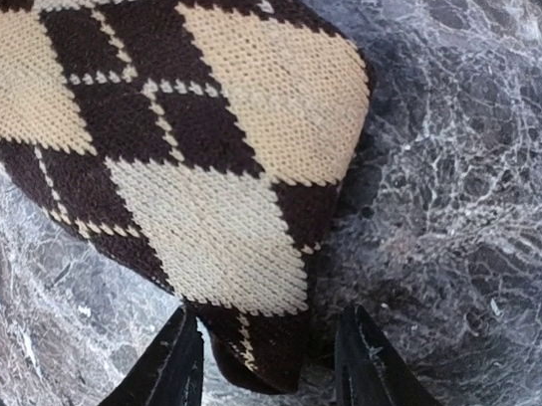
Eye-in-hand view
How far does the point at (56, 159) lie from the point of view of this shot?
66 mm
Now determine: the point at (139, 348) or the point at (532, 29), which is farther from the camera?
the point at (139, 348)
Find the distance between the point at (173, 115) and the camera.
64 mm
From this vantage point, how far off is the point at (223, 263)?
74 mm
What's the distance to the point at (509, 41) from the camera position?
80 mm
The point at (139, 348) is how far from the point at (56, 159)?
86 mm
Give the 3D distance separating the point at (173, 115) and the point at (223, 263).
33 mm
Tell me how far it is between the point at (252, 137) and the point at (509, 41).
87 mm
